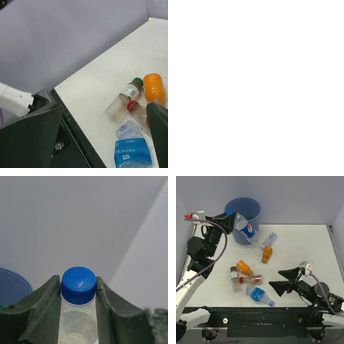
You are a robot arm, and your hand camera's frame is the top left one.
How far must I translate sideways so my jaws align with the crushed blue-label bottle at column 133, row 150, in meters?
Should be 0.070 meters to the right.
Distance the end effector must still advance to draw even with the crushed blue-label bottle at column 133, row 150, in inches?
Close to 1.7 inches.
